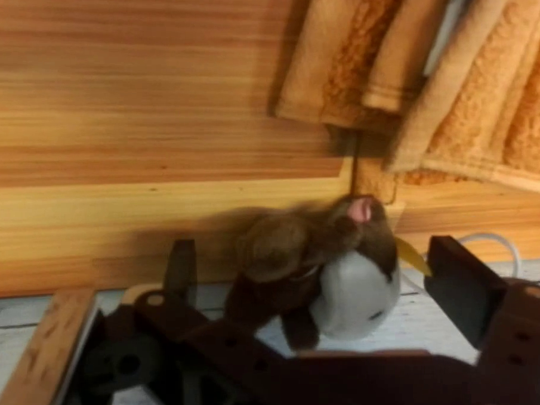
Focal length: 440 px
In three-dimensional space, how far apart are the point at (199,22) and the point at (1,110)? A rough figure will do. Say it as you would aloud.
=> fifty-eight millimetres
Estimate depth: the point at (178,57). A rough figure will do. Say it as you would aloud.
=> one hundred seventeen millimetres
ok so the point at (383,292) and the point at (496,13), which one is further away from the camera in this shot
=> the point at (383,292)
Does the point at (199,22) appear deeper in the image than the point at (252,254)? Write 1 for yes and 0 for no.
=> 0
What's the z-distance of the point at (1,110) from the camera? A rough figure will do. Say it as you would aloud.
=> one hundred fourteen millimetres
